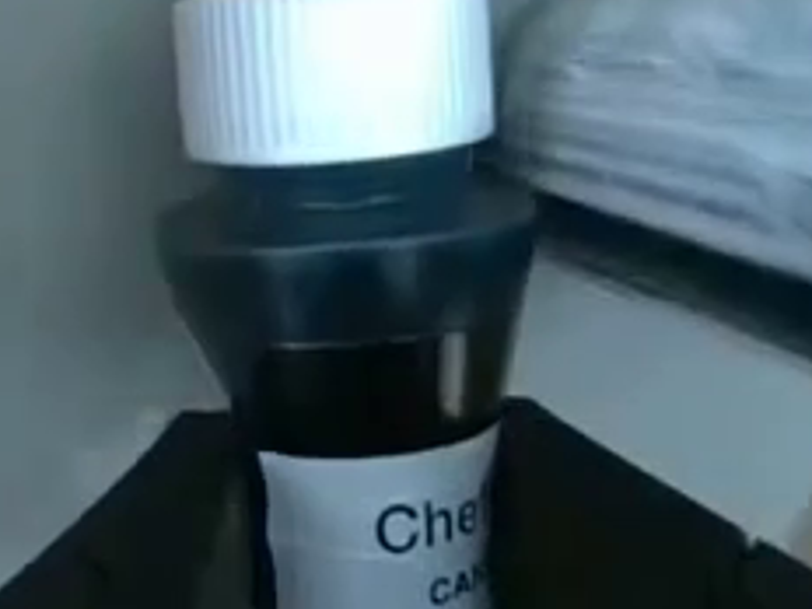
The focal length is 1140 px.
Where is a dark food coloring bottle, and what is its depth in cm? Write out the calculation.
Position in the image: (344, 257)
Edges: (167, 274), (527, 264)
Size in pixels = sqrt((527 - 167)**2 + (274 - 264)**2) = 360 px
True size ~ 2.9 cm
Distance from the camera = focal length * true size / size in pixels = 1140 * 2.9 / 360 = 9.2 cm
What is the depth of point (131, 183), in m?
0.12
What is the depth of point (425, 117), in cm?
8.8
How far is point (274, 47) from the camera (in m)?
0.09
